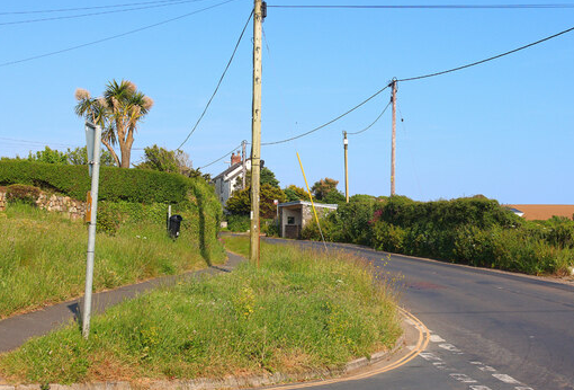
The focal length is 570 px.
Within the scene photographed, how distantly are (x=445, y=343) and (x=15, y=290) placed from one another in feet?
25.2

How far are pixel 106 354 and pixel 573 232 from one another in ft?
70.7

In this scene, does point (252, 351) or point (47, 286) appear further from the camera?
point (47, 286)

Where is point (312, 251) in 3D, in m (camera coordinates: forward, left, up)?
(16.88, -0.75, -1.69)

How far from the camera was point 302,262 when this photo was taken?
15511 mm

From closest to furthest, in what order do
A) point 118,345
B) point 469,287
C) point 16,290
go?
point 118,345, point 16,290, point 469,287

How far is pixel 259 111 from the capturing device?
1502 centimetres

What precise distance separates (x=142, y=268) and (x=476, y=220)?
19926 mm

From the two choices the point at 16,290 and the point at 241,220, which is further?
the point at 241,220

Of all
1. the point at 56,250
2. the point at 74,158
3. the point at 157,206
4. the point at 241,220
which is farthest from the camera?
the point at 241,220

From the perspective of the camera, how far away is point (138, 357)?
7.02m

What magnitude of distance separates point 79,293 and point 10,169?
41.7 feet

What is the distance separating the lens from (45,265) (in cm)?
1172

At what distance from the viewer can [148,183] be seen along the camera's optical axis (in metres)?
25.3

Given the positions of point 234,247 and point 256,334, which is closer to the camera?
point 256,334

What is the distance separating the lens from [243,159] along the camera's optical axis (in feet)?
227

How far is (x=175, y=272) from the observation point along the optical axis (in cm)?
1671

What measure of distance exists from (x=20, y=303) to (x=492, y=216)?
24.1 metres

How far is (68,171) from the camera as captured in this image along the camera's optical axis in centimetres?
2356

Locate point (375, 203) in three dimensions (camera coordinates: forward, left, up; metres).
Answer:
(43.66, -6.78, -0.64)

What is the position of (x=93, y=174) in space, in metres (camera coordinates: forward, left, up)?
(7.52, 2.58, 0.28)

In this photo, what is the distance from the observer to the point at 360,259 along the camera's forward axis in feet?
51.1

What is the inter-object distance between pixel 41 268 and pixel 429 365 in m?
7.77
